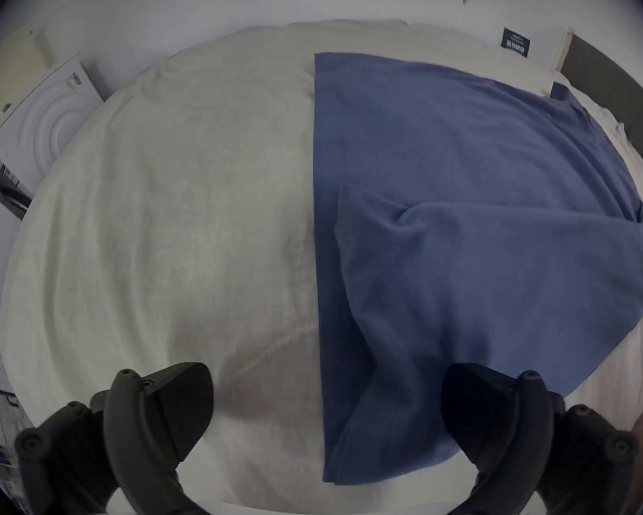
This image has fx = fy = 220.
Please report the distance between the lens and the spot at pixel 170,216. Report lengths in centimeters.
10.7

Could you tell me how far apart the spot at pixel 197,308 and the spot at pixel 197,241 really are? Report lengths in centimeters.
3.2

Distance between the spot at pixel 239,69 and the spot at pixel 170,216 please
Report lengths in centimeters.
19.1

What's the range from the camera to the spot at pixel 197,308? Report lengths in centimeters.
8.9

Work out how far the spot at pixel 216,280 is from the camera's viewpoint. Report lengths in centimeters.
9.2

5cm — is the spot at pixel 197,241 closer than that to the camera? Answer yes or no.
No.

